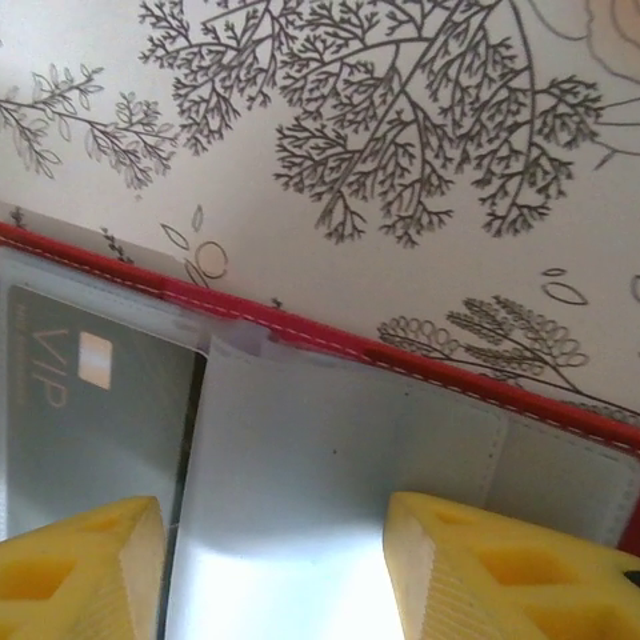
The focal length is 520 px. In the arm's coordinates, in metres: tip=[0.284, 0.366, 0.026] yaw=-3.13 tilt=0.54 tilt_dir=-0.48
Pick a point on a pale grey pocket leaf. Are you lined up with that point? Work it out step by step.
Pale grey pocket leaf: pixel (319, 452)
Where the gripper would land: (287, 506)
Gap right in the picture ≈ 0.005 m
Gap up in the picture ≈ 0.012 m
Picture right, in the arm's axes = (cos(yaw), sin(yaw)) = (cos(-3.13), sin(-3.13)) = (-1.000, -0.012)
Picture up, in the arm's axes = (-sin(yaw), cos(yaw)) = (0.012, -1.000)
Move = gap right × picture right + gap up × picture up = 0.005 × (-1.000, -0.012) + 0.012 × (0.012, -1.000) = (-0.005, -0.012) m
Goal = tip + move = (0.284, 0.366) + (-0.005, -0.012) = (0.279, 0.354) m
Distance to move = √((-0.005)² + (-0.012)²) = 0.013 m
Lined up (within 0.02 m)? 0.013 < 0.02, so yes
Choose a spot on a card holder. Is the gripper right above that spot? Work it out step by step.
Card holder: pixel (440, 366)
Where the gripper would land: (287, 506)
Gap right in the picture ≈ 0.024 m
Gap up in the picture ≈ 0.029 m
Picture right, in the arm's axes = (cos(yaw), sin(yaw)) = (cos(-3.13), sin(-3.13)) = (-1.000, -0.012)
Picture up, in the arm's axes = (-sin(yaw), cos(yaw)) = (0.012, -1.000)
Move = gap right × picture right + gap up × picture up = 0.024 × (-1.000, -0.012) + 0.029 × (0.012, -1.000) = (-0.024, -0.029) m
Goal = tip + move = (0.284, 0.366) + (-0.024, -0.029) = (0.260, 0.337) m
Distance to move = √((-0.024)² + (-0.029)²) = 0.038 m
Lined up (within 0.02 m)? 0.038 ≥ 0.02, so no
